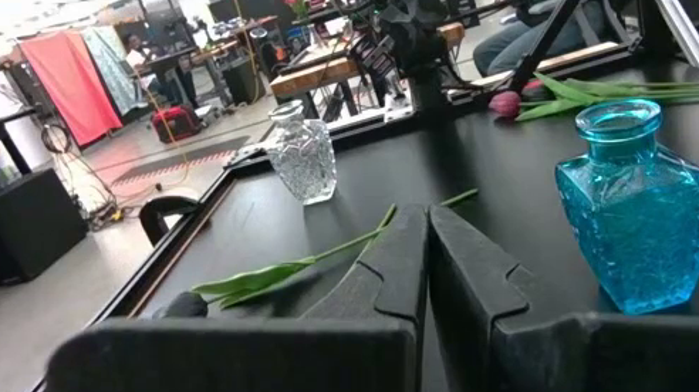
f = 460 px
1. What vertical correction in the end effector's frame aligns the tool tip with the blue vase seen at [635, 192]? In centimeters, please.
down: 5.3 centimeters
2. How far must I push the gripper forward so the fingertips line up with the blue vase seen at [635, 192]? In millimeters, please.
132 millimeters
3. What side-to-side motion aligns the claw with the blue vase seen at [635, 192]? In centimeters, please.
right: 12.5 centimeters
